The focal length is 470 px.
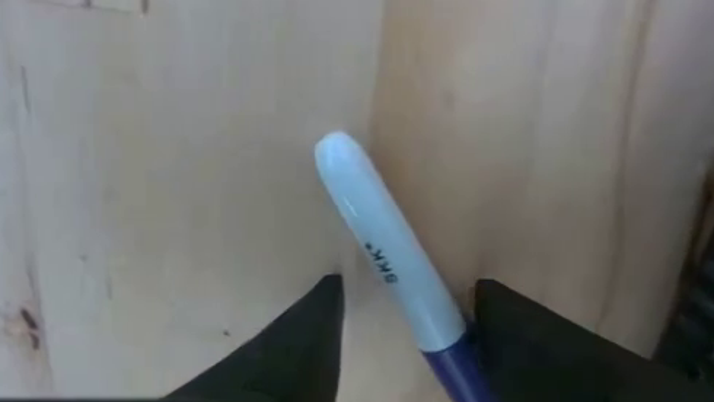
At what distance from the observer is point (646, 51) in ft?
0.308

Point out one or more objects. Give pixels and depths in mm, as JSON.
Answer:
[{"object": "blue cap", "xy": [468, 372], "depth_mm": 95}]

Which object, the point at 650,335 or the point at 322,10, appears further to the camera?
the point at 650,335

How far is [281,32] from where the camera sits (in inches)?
3.50

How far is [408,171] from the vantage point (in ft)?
0.316

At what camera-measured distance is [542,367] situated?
0.239 ft

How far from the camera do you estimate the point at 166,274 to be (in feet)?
0.336

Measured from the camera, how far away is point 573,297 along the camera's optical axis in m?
0.111

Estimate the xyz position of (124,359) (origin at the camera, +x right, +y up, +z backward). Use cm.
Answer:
(-5.3, -3.6, -10.7)

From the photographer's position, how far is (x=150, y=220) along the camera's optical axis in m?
0.099

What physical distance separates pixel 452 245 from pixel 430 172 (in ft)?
0.056

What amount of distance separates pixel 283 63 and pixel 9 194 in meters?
0.061

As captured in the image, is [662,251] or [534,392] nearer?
[534,392]

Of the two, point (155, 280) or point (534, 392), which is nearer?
point (534, 392)

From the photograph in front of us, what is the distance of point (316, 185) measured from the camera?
0.095 metres

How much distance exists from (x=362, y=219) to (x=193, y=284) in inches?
1.68

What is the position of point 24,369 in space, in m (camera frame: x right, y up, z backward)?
(-0.074, -0.037, -0.104)

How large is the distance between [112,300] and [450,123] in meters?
0.082
